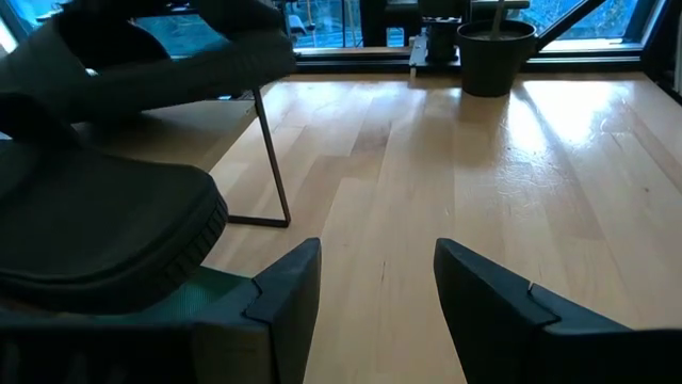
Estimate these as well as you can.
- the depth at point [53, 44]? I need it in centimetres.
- About 20.3 centimetres.
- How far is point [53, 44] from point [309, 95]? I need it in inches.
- About 19.2 inches.
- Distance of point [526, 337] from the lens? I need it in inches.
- About 2.4 inches.
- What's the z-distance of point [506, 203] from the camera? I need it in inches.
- About 15.2 inches.
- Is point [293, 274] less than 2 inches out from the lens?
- Nope.
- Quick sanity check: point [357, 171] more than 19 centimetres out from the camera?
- Yep.
